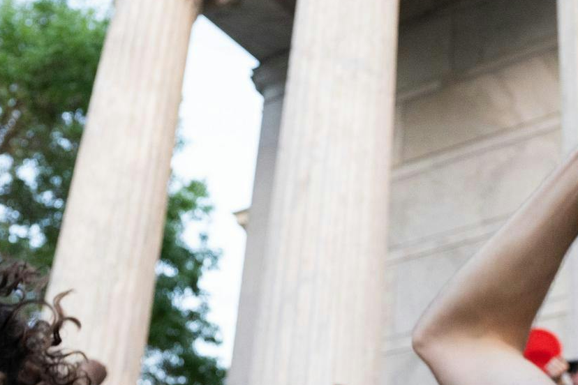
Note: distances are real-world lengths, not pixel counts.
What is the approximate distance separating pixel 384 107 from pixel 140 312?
352cm

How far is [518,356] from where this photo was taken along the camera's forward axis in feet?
7.90

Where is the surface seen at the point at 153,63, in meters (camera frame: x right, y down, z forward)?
(-1.62, -1.54, 12.58)

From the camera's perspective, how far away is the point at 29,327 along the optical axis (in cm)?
287

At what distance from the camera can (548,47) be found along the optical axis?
518 inches

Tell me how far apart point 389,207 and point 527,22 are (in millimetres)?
3038

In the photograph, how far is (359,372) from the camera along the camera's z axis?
29.4ft

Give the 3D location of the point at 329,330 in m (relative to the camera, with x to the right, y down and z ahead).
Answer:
(0.36, 1.21, 9.00)

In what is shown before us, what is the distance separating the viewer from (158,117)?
1240cm

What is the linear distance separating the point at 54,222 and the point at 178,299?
10.0ft

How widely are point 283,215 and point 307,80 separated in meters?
1.44

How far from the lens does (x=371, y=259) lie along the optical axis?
31.7 feet

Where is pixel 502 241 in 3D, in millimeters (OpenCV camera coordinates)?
(508, 117, 2446)

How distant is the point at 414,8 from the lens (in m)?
14.9

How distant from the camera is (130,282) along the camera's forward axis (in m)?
11.4

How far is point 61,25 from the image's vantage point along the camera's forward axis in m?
19.3

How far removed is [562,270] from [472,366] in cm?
858

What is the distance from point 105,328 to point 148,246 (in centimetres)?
122
